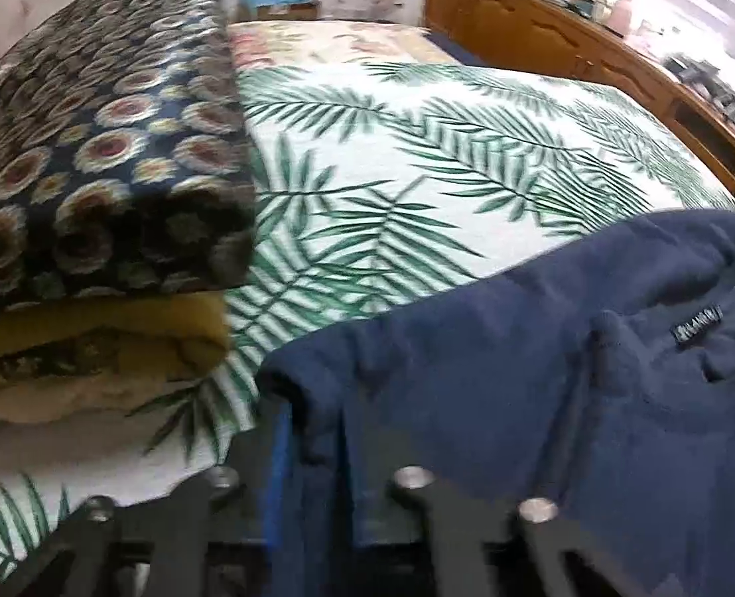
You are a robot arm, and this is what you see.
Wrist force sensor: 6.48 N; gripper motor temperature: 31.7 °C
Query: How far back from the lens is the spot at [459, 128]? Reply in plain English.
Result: Maybe 25.4 cm.
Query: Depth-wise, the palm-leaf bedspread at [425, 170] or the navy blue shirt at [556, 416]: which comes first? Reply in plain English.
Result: the navy blue shirt
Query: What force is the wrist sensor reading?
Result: The wrist force sensor reads 6.48 N.
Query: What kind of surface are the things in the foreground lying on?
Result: They are lying on a white cover printed with green leaves, which looks like a bedspread.
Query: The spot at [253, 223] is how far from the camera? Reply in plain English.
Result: Close to 8.6 cm.
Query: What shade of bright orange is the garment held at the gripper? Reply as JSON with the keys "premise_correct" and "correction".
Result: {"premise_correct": false, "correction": "The garment at the gripper is navy blue, not bright orange."}
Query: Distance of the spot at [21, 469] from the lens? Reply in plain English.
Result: Approximately 8.9 cm.
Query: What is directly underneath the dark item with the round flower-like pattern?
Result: A folded yellow cloth item is underneath it.
